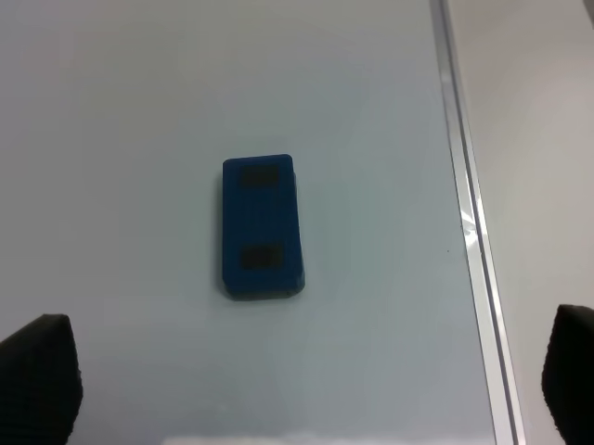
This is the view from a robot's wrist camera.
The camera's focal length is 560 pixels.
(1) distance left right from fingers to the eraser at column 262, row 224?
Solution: 2.0 cm to the left
